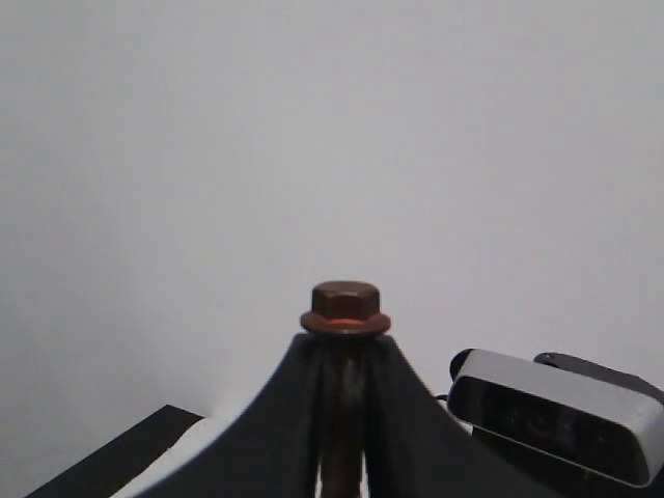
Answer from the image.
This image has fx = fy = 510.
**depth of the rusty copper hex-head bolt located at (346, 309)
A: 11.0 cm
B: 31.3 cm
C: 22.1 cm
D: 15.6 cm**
A

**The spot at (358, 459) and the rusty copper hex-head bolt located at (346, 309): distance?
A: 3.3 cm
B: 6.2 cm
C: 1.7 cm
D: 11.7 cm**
A

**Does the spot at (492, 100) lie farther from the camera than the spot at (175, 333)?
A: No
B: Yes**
A

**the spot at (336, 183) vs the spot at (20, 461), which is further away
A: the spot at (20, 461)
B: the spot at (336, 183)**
A

